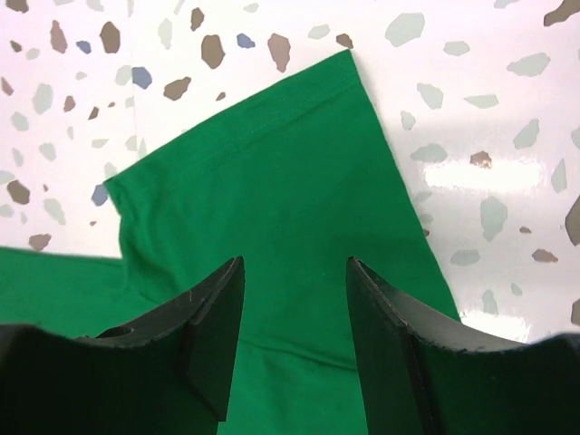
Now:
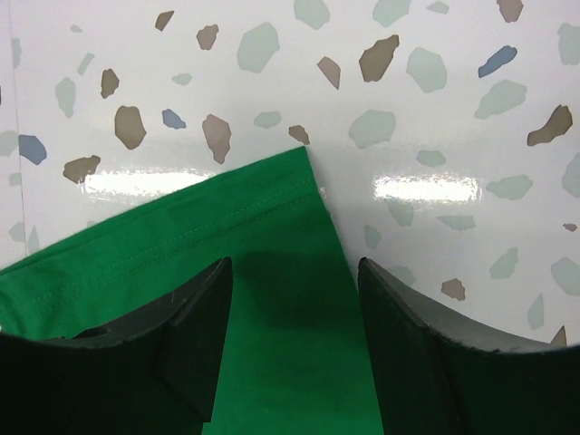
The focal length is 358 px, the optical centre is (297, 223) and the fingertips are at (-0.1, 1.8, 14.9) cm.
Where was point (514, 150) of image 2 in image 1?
[531, 32]
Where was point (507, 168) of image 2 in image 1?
[525, 48]
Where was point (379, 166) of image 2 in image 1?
[411, 59]
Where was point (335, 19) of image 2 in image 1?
out of view
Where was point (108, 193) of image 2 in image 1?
[197, 105]
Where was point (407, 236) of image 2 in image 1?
[437, 117]
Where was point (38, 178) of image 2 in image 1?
[146, 100]
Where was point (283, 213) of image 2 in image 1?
[333, 104]
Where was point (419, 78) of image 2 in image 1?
out of view
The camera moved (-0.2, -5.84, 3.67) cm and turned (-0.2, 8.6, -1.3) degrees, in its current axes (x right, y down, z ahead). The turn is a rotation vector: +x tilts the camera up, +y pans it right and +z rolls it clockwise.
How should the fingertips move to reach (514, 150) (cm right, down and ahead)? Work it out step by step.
Match in image 1: (531, 32)
Lens distortion: small
Corrected for the turn = (531, 32) rotated by (0.2, -8.6, 1.3) degrees = (465, 50)
Parallax in y = 50 - 150 = -100 px
Pixels from centre = 50 - 223 = -173 px
Depth = (focal length · move down - pixels from centre · move ahead) / parallax = (358 · (-5.84) - (-173) · 3.67) / (-100) = (-2090.72 - (-634.91)) / (-100) = -1455.81 / (-100) = 14.6 cm
Right of the camera ≈ 9.0 cm
Down from the camera ≈ -3.0 cm
Offset = (right, down, depth) - fingertips = (9.0, -3.0, 14.6) - (-0.1, 1.8, 14.9) = (9.1, -4.8, -0.3) cm
Between the fingers? no
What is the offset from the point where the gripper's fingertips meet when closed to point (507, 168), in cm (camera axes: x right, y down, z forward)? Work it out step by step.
Match in image 1: (525, 48)
Lens distortion: small
Corrected for the turn = (525, 48) rotated by (0.2, -8.6, 1.3) degrees = (459, 64)
Parallax in y = 64 - 168 = -104 px
Pixels from centre = 64 - 223 = -159 px
Depth = (focal length · move down - pixels from centre · move ahead) / parallax = (358 · (-5.84) - (-159) · 3.67) / (-104) = (-2090.72 - (-583.53)) / (-104) = -1507.19 / (-104) = 14.5 cm
Right of the camera = (x - centre x) · depth / focal length = (507 - 297) · 14.5 / 358 = 8.5 cm
Down from the camera = (y - centre y) · depth / focal length = (168 - 223) · 14.5 / 358 = -2.2 cm
Offset = (right, down, depth) - fingertips = (8.5, -2.2, 14.5) - (-0.1, 1.8, 14.9) = (8.6, -4.0, -0.4) cm
Between the fingers? no
